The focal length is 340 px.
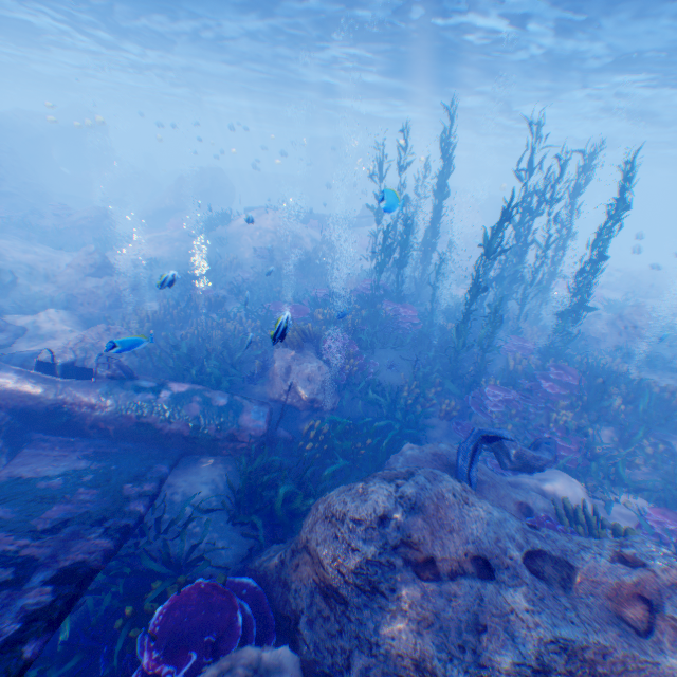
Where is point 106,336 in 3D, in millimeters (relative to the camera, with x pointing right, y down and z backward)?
(-6399, -44, -9328)

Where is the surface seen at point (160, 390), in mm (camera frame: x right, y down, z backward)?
(-3877, 1139, -7363)

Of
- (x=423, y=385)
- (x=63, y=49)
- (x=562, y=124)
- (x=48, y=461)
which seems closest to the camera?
(x=48, y=461)

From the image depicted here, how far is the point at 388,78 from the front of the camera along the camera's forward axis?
932 inches

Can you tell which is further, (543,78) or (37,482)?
(543,78)

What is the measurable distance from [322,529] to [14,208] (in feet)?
94.0

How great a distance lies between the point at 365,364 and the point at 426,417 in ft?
8.34

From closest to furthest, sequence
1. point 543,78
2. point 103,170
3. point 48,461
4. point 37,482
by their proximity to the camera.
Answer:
1. point 37,482
2. point 48,461
3. point 543,78
4. point 103,170

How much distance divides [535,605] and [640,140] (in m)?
46.9

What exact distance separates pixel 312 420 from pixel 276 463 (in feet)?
5.55

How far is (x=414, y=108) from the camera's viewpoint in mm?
31344

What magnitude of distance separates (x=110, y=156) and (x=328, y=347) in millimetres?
43338

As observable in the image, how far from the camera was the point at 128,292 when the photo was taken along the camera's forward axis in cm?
1432

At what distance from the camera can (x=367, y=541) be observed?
445cm

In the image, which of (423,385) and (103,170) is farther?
(103,170)

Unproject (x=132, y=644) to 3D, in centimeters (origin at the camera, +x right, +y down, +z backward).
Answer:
(-262, 389, -430)

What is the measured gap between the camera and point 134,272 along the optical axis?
736 inches

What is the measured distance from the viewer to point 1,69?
34.6m

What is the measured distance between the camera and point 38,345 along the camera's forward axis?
9.86 meters

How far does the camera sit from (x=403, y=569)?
171 inches

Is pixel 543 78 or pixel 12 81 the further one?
pixel 12 81

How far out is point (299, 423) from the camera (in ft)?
29.9

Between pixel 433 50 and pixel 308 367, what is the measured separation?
19301 mm
